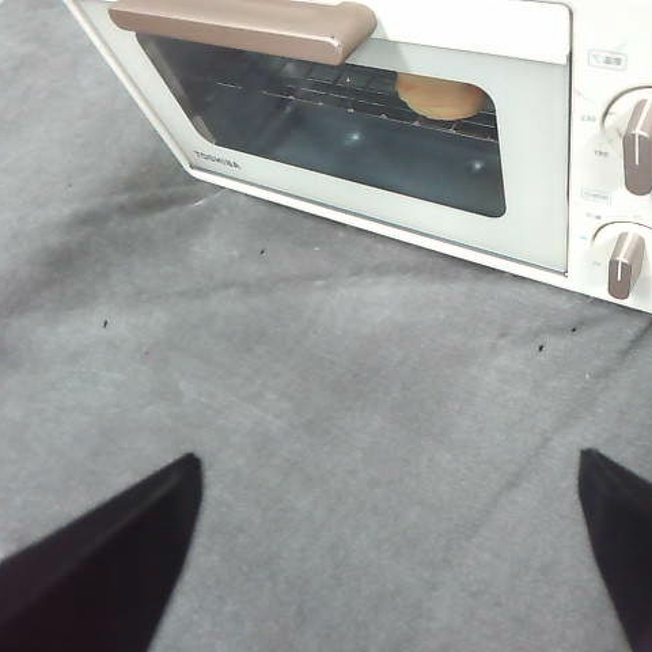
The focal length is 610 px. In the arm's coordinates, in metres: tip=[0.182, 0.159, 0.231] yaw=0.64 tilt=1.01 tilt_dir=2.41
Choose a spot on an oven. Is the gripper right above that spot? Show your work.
Oven: pixel (541, 122)
Where the gripper would land: (514, 636)
Error right in the image: about 0.047 m
Error up in the image: about 0.172 m
Image right, in the arm's axes = (cos(yaw), sin(yaw)) = (cos(0.64), sin(0.64)) = (0.802, 0.597)
Image up, in the arm's axes = (-sin(yaw), cos(yaw)) = (-0.597, 0.802)
Move = error right * image right + error up * image up = 0.047 * (0.802, 0.597) + 0.172 * (-0.597, 0.802) = (-0.065, 0.166) m
Goal = tip + move = (0.182, 0.159) + (-0.065, 0.166) = (0.117, 0.325) m
Length of the move = sqrt((-0.065)^2 + 0.166^2) = 0.178 m
Lined up (within 0.02 m)? 0.178 >= 0.02, so no
